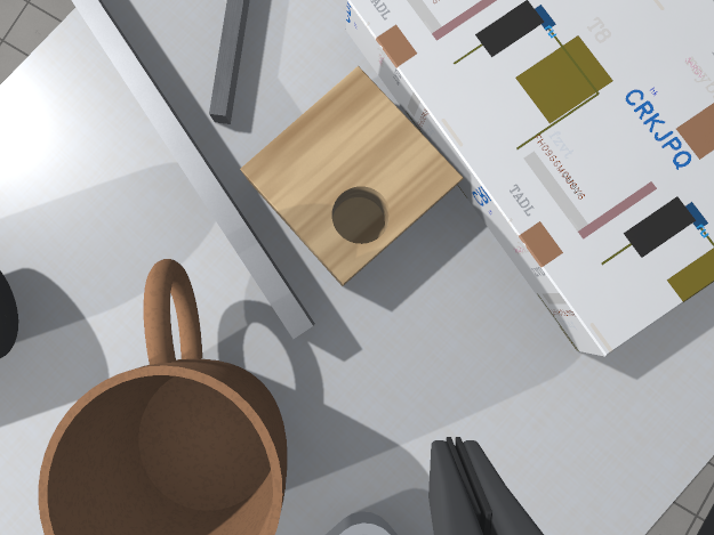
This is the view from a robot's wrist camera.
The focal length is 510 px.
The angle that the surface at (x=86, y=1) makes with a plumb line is 90 degrees.
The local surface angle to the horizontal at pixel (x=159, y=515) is 82 degrees.
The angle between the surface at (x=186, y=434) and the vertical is 90 degrees.
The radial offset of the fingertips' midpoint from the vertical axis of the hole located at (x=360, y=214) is 68 millimetres.
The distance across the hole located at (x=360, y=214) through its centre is 26 millimetres.
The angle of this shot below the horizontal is 85 degrees.
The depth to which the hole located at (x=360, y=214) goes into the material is 24 millimetres.
